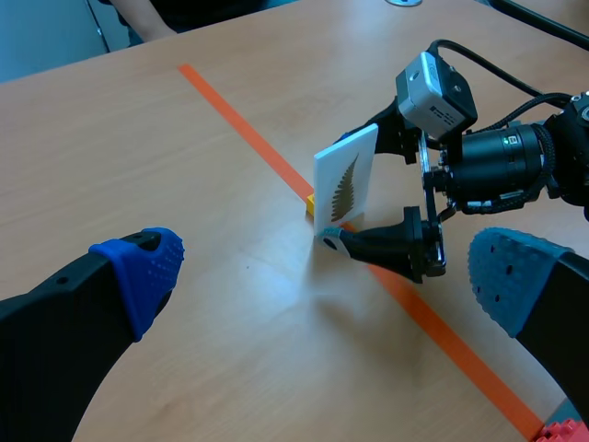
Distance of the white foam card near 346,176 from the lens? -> ~306 mm
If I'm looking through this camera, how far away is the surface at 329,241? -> ~297 mm
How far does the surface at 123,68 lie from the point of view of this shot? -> ~521 mm
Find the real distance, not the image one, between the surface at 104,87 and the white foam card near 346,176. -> ~389 mm
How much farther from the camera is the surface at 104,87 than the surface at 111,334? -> ~406 mm
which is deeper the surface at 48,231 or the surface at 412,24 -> the surface at 412,24
